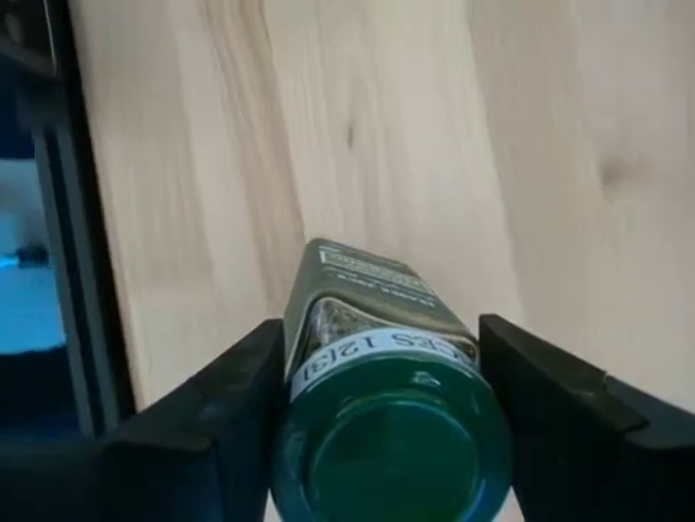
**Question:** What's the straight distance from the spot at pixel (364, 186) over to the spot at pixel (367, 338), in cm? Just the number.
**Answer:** 14.4

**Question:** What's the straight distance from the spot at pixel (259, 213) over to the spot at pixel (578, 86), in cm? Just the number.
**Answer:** 15.9

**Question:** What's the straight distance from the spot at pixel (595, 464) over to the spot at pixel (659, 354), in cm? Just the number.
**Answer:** 18.9

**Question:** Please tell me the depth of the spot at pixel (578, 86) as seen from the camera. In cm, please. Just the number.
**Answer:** 21.9

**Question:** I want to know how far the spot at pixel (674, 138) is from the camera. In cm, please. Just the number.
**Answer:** 21.9

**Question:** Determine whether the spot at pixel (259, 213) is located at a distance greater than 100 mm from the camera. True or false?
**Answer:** true

